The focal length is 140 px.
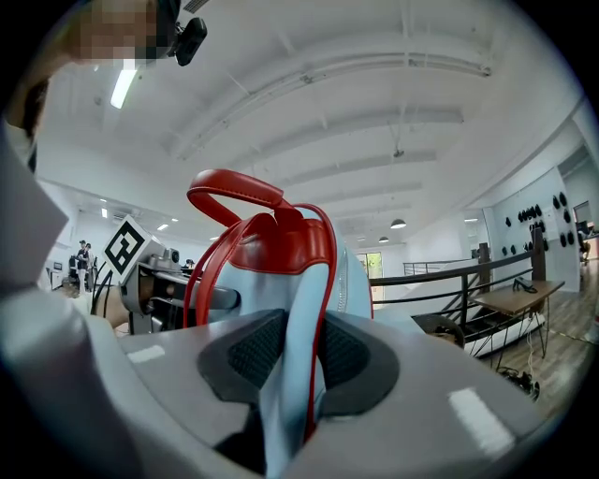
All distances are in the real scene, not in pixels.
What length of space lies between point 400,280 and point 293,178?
11.777 ft

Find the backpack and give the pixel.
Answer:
(281, 252)

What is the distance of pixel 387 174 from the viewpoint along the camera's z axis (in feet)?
11.46

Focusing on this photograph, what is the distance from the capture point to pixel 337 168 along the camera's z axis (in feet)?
11.26

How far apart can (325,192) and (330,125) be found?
2.47 m

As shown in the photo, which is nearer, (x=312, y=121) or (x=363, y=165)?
(x=312, y=121)

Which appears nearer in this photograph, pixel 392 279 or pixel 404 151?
pixel 392 279

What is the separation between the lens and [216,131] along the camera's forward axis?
1749 mm

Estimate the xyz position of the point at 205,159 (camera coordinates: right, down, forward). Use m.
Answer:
(-2.061, -1.703, 2.497)

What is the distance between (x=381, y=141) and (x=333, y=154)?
1101mm

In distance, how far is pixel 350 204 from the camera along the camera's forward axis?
16.658 feet

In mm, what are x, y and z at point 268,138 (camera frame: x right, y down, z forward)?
(-622, -1905, 2360)

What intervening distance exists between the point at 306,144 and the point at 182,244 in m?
6.96

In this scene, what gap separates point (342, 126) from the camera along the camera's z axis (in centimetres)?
207.3

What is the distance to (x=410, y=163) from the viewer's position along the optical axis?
9.526 feet

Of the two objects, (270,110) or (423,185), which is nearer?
(270,110)

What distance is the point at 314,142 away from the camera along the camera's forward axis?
2.38 meters

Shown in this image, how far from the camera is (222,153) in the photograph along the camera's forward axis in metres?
2.49
